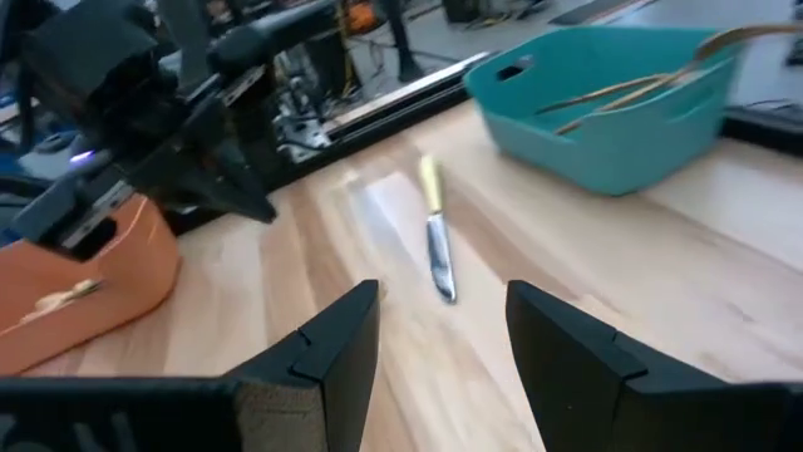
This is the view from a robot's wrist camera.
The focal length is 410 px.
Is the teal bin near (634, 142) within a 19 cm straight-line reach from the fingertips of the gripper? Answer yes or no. no
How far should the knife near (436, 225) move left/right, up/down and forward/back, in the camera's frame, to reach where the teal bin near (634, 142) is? right by 13.1 cm, up by 5.7 cm, back by 8.7 cm
